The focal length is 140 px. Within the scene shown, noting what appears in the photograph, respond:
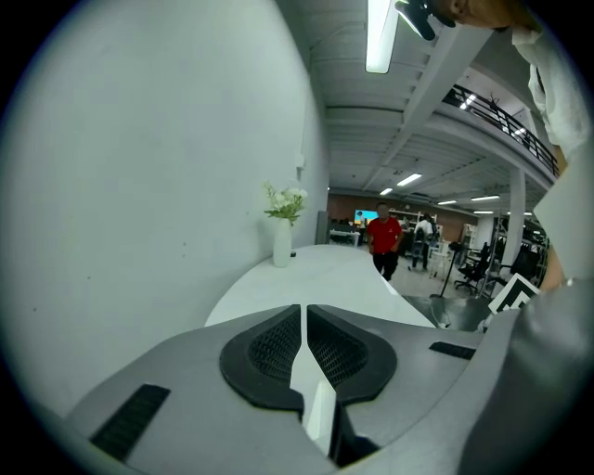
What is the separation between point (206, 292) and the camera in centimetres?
34.1

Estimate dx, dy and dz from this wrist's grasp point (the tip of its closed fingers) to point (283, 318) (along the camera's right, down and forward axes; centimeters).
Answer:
(-2.0, -0.1, -2.7)

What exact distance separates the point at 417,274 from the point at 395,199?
236.6 cm

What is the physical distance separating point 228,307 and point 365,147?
351.2 centimetres

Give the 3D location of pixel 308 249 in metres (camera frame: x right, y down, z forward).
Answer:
(0.048, 0.077, 0.943)

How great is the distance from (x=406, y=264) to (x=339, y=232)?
234.9 cm

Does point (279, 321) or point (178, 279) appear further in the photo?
point (178, 279)

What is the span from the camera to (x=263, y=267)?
1.844 feet

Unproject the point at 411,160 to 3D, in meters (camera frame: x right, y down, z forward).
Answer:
(2.625, -1.841, 2.593)

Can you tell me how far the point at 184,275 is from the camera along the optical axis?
0.901 feet

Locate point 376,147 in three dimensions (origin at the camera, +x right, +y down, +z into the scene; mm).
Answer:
(1604, -1935, 2504)

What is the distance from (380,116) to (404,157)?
1.650m

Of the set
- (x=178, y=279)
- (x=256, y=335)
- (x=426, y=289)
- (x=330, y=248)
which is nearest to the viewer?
(x=256, y=335)

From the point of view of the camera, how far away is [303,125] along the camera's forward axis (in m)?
0.886

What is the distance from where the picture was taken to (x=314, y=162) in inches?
53.22

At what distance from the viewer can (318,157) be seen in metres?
1.540

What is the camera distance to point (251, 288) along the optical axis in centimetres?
39.4

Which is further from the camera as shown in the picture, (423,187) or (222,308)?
(423,187)

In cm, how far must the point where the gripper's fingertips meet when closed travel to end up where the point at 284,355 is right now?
4.6

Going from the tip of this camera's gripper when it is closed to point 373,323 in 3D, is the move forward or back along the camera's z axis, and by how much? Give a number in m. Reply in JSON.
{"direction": "back", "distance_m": 0.039}

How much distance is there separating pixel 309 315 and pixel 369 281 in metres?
0.509

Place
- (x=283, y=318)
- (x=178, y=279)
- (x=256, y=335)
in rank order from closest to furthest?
1. (x=256, y=335)
2. (x=283, y=318)
3. (x=178, y=279)

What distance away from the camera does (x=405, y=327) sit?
0.201ft

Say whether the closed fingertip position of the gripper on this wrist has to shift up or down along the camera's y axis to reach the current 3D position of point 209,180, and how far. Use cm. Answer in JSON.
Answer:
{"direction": "up", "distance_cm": 20.5}

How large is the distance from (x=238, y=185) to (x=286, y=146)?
0.455 meters

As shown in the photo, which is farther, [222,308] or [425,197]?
[425,197]

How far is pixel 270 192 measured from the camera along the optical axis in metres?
0.515
